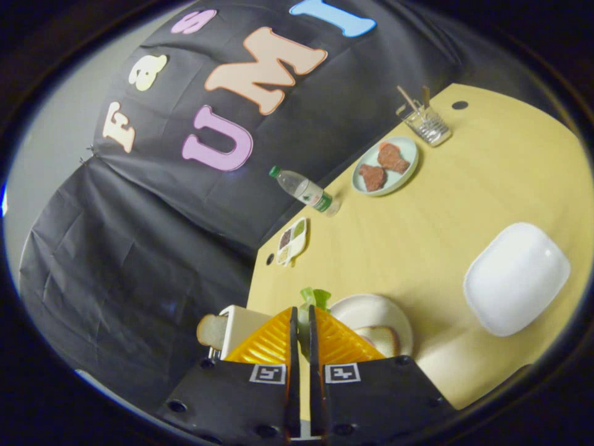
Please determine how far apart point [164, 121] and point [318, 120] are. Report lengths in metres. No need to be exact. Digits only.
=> 0.68
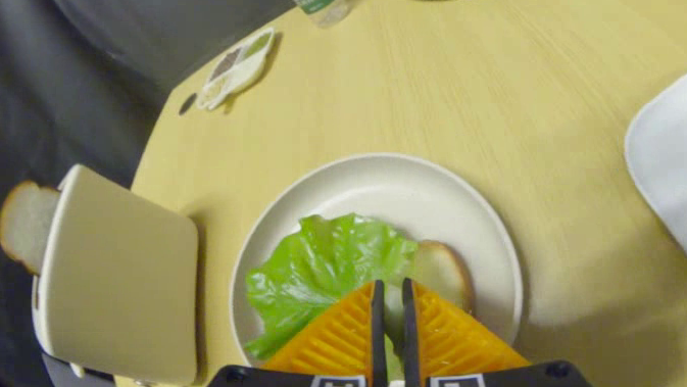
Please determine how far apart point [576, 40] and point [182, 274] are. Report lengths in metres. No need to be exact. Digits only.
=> 0.45
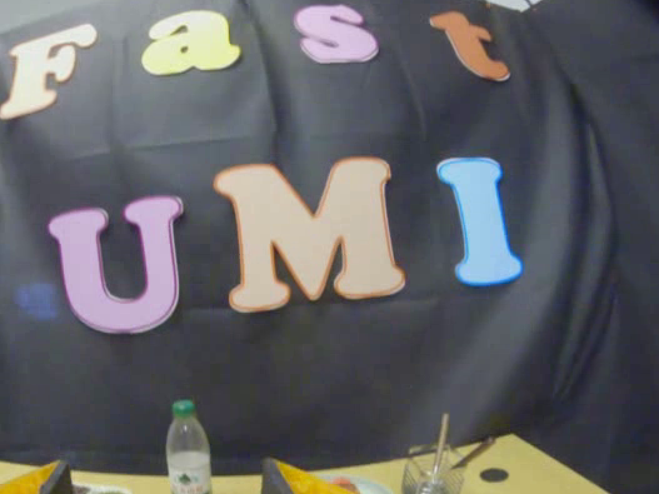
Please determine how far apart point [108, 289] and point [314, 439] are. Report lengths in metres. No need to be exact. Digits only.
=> 0.58
